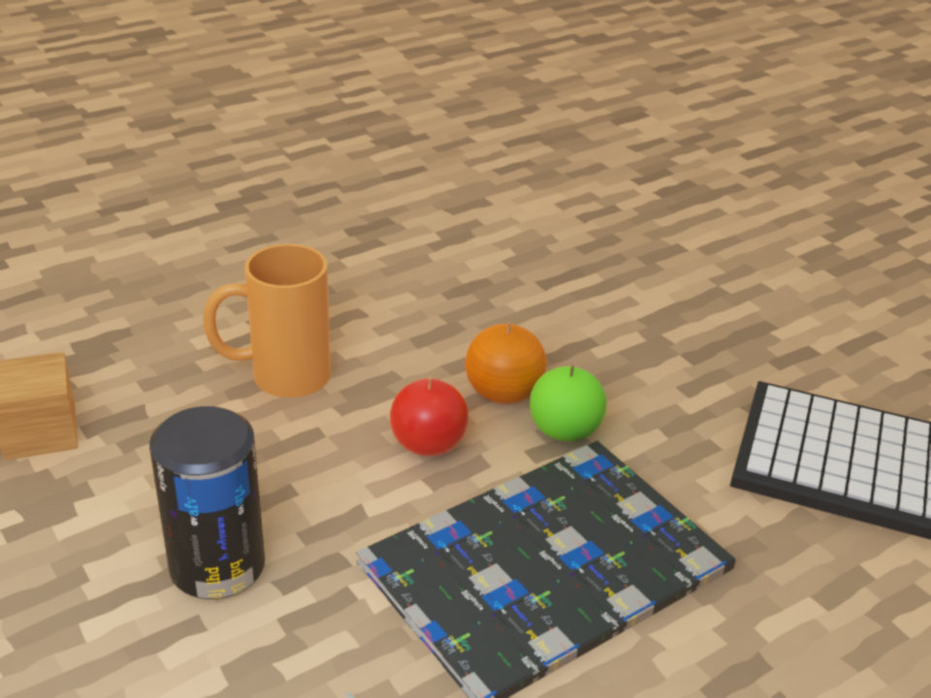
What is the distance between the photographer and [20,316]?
105.9 cm

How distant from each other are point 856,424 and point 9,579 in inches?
25.85

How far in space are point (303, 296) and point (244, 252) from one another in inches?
10.09

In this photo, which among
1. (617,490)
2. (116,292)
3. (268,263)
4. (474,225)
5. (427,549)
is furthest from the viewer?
(474,225)

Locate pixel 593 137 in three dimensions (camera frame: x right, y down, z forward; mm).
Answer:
(151, -251, 1396)

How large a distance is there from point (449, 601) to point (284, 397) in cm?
26.5

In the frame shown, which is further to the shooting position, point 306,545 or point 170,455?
point 306,545

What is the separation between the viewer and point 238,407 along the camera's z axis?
968 millimetres

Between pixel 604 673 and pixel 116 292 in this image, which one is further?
pixel 116 292

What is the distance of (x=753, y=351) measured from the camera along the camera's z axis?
1.060 metres

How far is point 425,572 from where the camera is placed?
32.16 inches

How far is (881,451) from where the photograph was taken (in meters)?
0.930

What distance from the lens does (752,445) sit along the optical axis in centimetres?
93.4

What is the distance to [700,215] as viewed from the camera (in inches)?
49.42

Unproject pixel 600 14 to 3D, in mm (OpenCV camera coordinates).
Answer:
(198, -489, 1723)

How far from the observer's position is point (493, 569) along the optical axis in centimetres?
82.2

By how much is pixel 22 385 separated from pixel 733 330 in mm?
615
